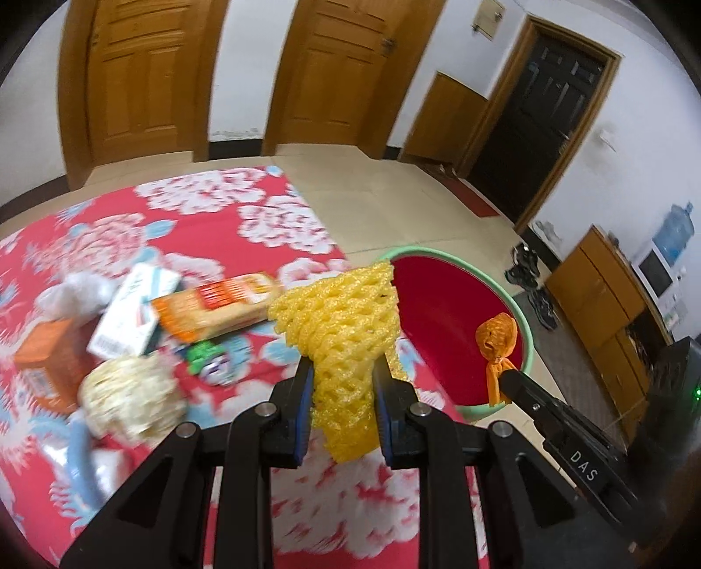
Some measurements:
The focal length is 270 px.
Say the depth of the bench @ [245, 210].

Roughly 0.29 metres

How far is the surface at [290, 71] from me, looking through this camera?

Roughly 1.16 metres

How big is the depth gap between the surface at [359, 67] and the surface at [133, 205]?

Roughly 1.22 metres

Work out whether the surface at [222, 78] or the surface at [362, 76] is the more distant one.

The surface at [362, 76]

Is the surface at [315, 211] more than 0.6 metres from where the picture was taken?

Yes

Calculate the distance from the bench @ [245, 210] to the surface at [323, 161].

Roughly 1.61 metres

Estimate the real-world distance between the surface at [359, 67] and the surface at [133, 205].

Roughly 1.98 metres

